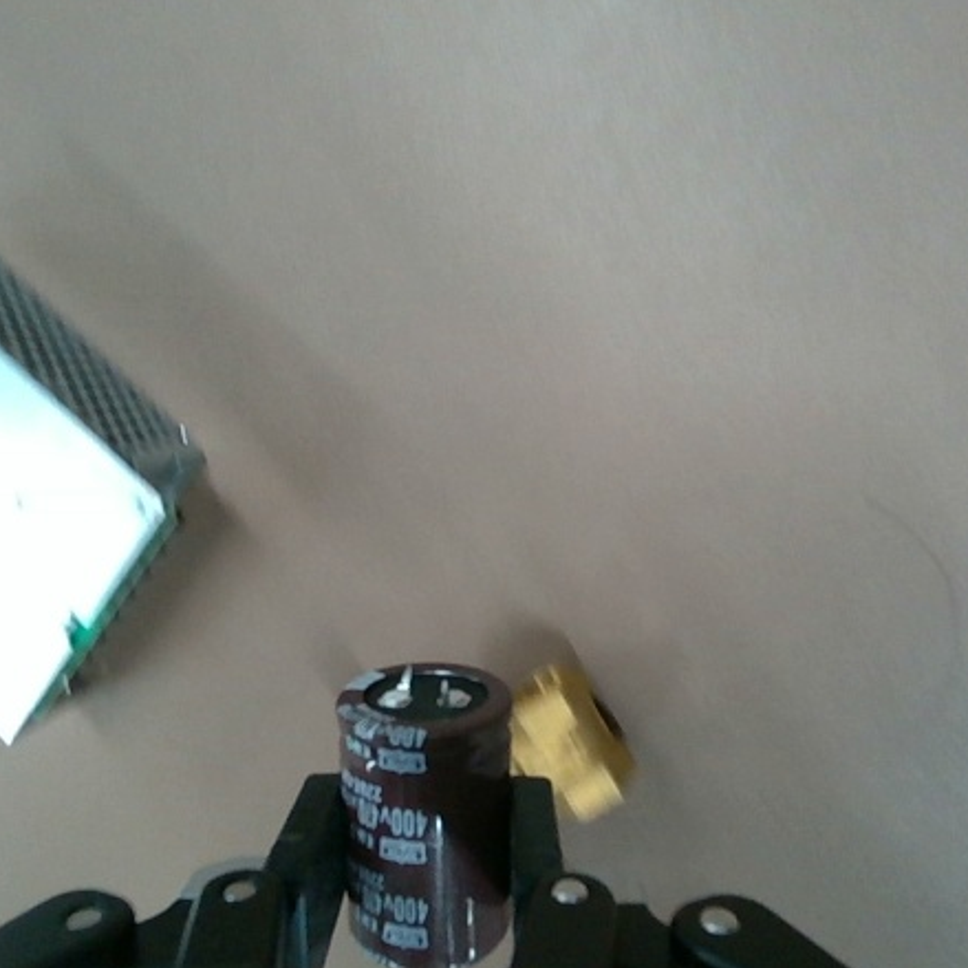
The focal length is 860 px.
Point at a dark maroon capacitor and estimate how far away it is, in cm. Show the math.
Location: (424, 726)
Edges: (349, 818), (508, 818)
Span in pixels = 508 − 349 = 159 px
Actual span ≈ 2.7 cm
Distance from the camera = focal length × actual span / span in pixels = 860 × 2.7 / 159 = 14.6 cm
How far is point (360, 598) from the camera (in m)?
0.258
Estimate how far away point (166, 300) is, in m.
0.253
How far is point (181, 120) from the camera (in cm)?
24.0
